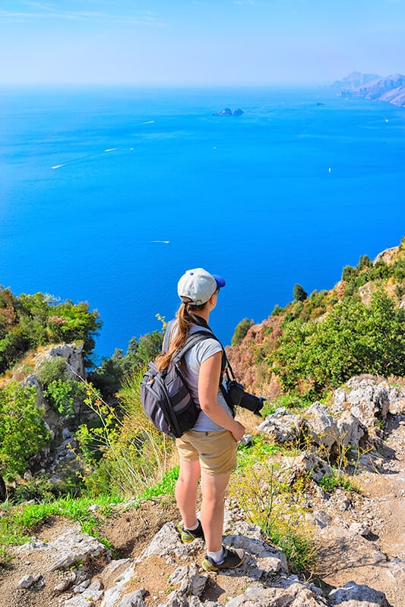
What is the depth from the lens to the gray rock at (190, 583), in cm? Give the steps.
Opposite edges: (168, 580), (207, 580)
True span across the view ≈ 22.2 cm
Span in the image = 207 − 168 = 39 px
Focal length ≈ 440 px
Depth = focal length × true span / span in the image = 440 × 22.2 / 39 = 250.5 cm
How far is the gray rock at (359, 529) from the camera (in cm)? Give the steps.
Opposite edges: (350, 525), (370, 533)
True span across the view ≈ 18.4 cm
Span in the image = √((370 − 350)² + (533 − 525)²) = 22 px
Depth = focal length × true span / span in the image = 440 × 18.4 / 22 = 368.0 cm
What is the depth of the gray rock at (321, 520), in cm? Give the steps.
Opposite edges: (312, 519), (331, 519)
True span across the view ≈ 16.2 cm
Span in the image = 331 − 312 = 19 px
Depth = focal length × true span / span in the image = 440 × 16.2 / 19 = 375.2 cm
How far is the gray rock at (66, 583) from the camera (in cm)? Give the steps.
Opposite edges: (54, 593), (76, 574)
True span across the view ≈ 19.1 cm
Span in the image = √((76 − 54)² + (593 − 574)²) = 29 px
Depth = focal length × true span / span in the image = 440 × 19.1 / 29 = 289.8 cm
